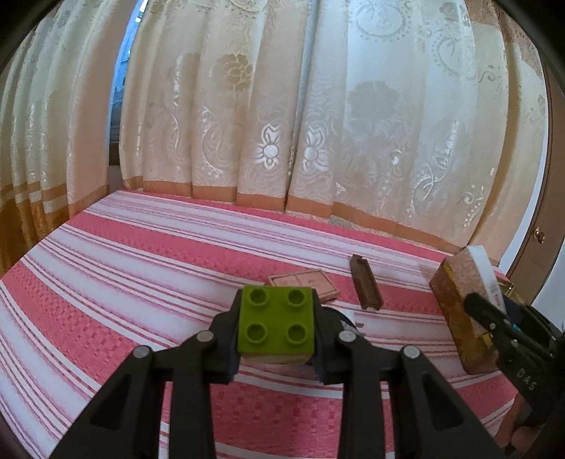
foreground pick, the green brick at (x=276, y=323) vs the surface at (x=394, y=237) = green brick at (x=276, y=323)
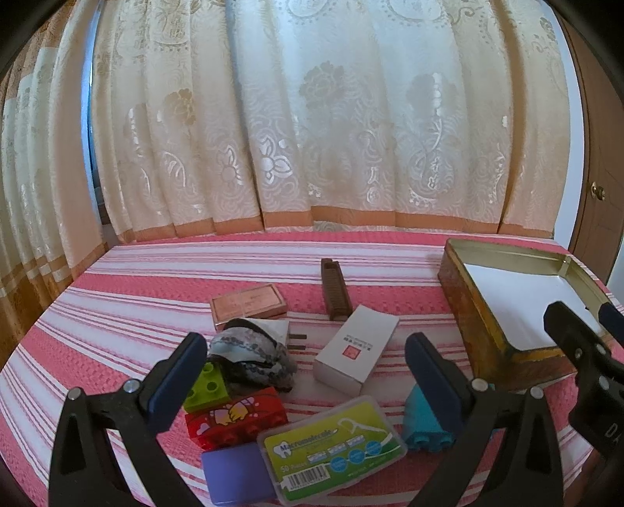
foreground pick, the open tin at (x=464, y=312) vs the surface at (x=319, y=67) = open tin at (x=464, y=312)
